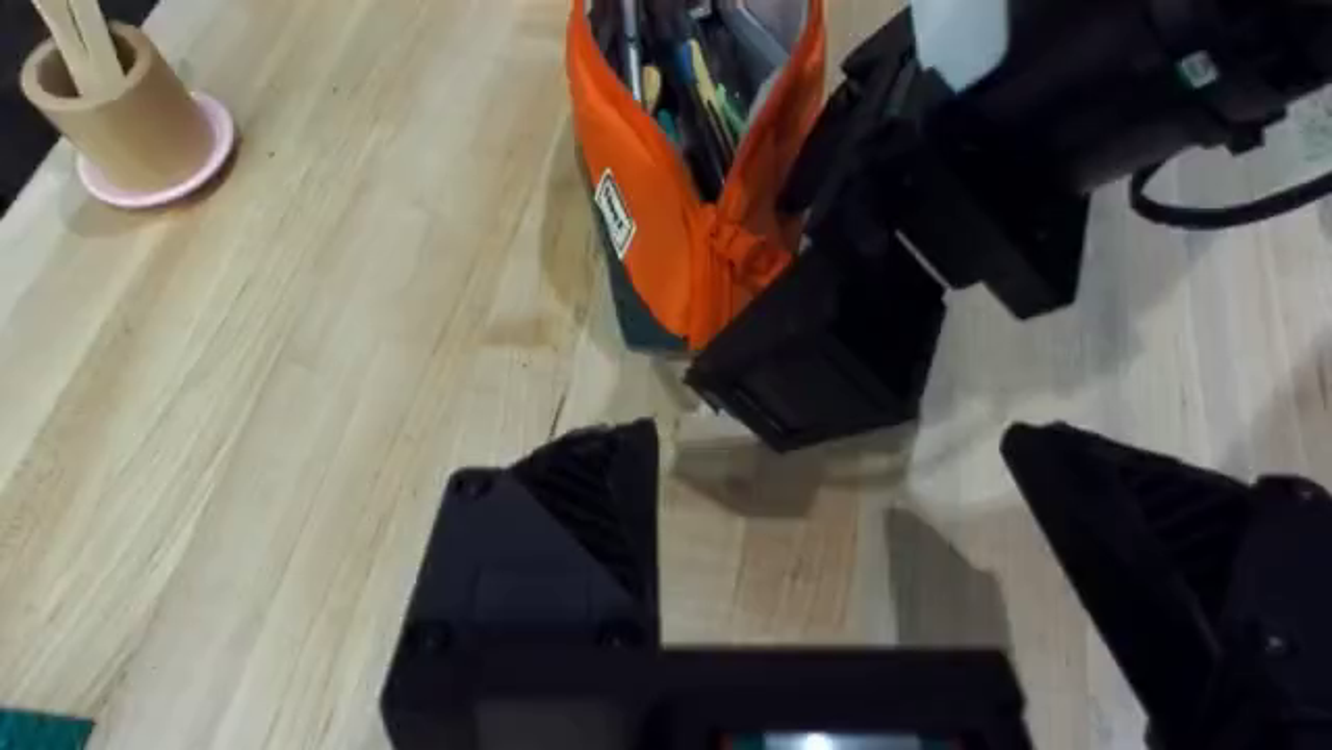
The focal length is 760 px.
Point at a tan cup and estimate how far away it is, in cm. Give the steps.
Position in the image: (140, 132)
Opposite edges: (78, 147), (164, 63)
Size in pixels = √((164 - 78)² + (147 - 63)²) = 120 px
True size ≈ 5.7 cm
Depth = focal length · true size / size in pixels = 760 · 5.7 / 120 = 36.1 cm
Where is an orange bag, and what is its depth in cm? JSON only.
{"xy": [700, 251], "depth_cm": 29.3}
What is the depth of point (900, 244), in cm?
20.9
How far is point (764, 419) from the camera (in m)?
0.228
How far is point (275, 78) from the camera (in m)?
0.437
